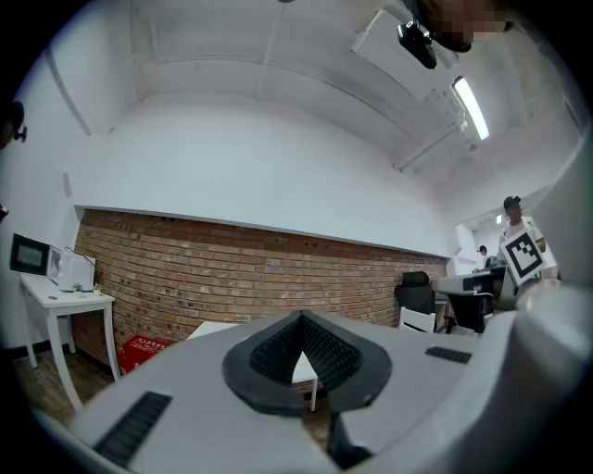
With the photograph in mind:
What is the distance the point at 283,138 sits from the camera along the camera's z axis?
117.5 cm

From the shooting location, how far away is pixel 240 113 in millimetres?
1100

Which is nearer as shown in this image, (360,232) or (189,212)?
(189,212)

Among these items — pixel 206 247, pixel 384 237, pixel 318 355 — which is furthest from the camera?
pixel 384 237

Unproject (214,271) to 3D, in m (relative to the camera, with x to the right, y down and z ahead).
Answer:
(-0.566, 0.227, 0.857)

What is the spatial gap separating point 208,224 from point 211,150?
0.61 m

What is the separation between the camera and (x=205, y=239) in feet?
2.91

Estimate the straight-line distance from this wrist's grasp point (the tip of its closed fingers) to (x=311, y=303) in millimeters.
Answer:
1015

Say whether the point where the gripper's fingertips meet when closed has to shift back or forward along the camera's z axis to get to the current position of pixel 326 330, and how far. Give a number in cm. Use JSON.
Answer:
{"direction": "back", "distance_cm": 3.4}

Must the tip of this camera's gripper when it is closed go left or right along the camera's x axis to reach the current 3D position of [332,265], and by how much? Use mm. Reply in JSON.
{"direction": "right", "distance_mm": 288}

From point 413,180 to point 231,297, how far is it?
10.331 ft

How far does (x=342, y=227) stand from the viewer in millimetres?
1121

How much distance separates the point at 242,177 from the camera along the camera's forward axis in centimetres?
94.0

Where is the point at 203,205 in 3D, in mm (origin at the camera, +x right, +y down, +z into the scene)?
(-619, -222, 804)

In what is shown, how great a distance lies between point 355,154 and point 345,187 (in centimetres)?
65.9

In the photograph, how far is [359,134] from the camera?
168.6 centimetres

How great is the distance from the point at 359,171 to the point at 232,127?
1408 millimetres

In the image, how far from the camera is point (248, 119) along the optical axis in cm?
110.7

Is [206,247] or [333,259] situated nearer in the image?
[206,247]

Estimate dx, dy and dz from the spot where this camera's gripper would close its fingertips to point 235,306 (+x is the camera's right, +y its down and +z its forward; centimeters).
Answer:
(-42.4, 40.9, 73.2)

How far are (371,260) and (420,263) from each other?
1.11m

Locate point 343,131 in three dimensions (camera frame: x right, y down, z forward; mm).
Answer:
(621, -1451, 1570)

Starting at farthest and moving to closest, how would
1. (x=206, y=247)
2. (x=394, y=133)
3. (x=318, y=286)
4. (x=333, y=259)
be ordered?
(x=394, y=133)
(x=333, y=259)
(x=318, y=286)
(x=206, y=247)

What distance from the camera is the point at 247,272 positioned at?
0.93 m

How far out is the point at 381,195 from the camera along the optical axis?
1.45m

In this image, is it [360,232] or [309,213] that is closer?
[309,213]

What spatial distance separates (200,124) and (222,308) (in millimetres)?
1597
